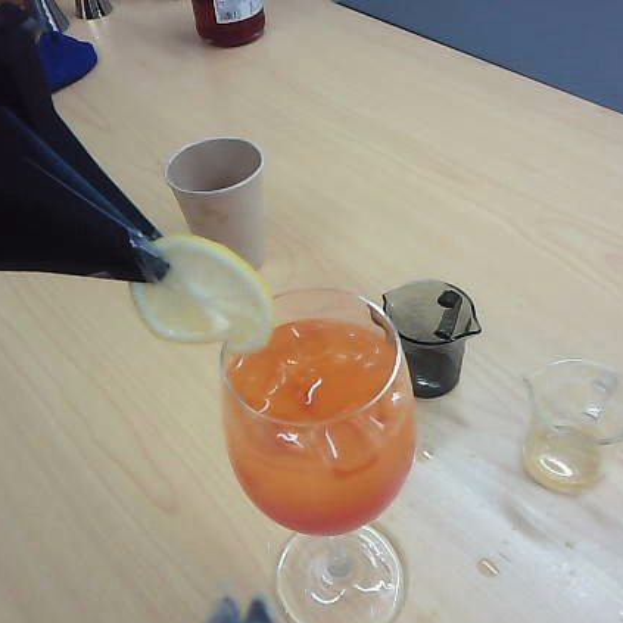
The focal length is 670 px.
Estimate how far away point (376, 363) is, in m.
0.25
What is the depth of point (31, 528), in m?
0.43
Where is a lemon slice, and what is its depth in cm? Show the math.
Pixel: (212, 298)
Edge pixels: (153, 283), (272, 302)
Size in pixels = √((272 - 153)² + (302 - 283)²) = 121 px
True size ≈ 4.2 cm
Depth = focal length · true size / size in pixels = 670 · 4.2 / 121 = 23.3 cm
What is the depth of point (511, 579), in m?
0.38
